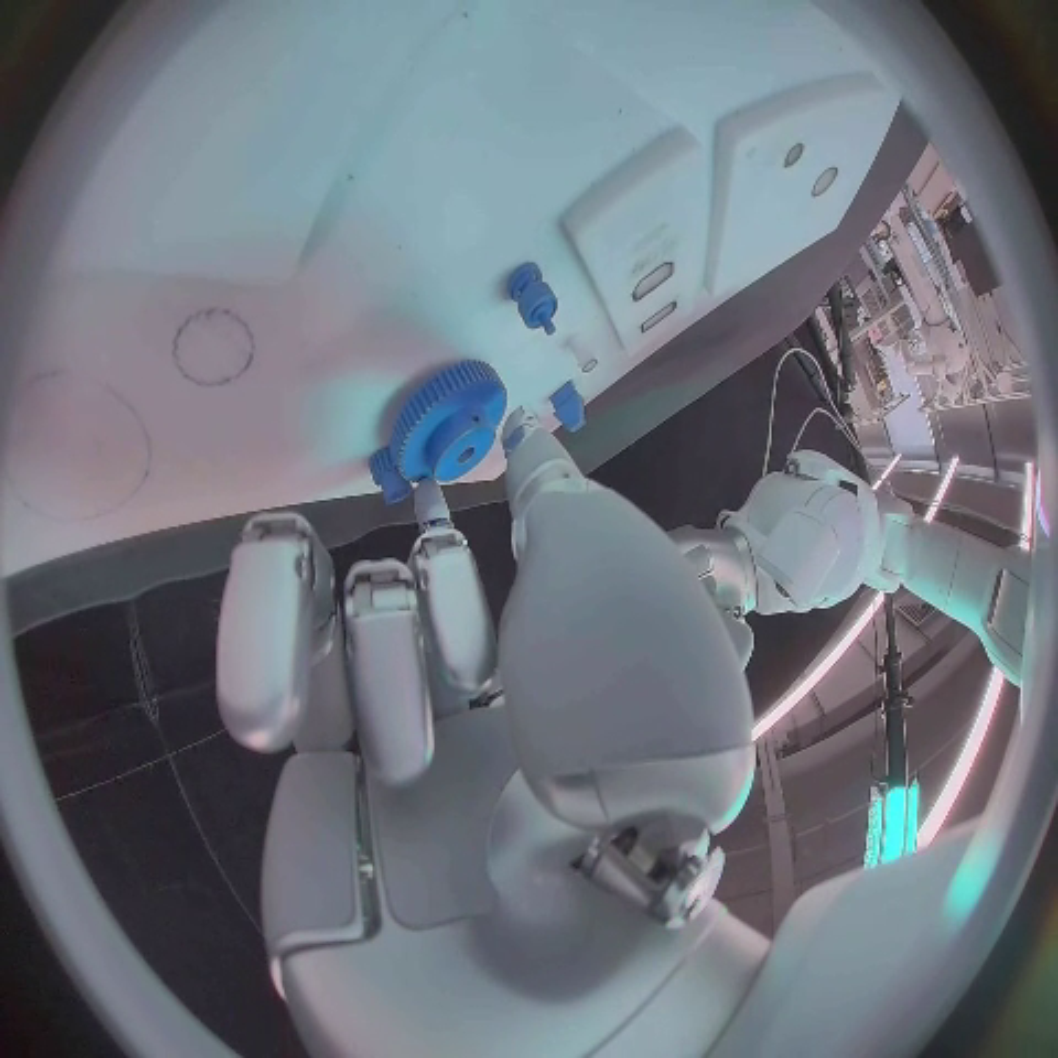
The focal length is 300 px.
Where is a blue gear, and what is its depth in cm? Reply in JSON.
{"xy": [446, 428], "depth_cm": 13.3}
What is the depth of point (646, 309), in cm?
14.7
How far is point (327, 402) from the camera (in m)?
0.101
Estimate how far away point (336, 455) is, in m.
0.134
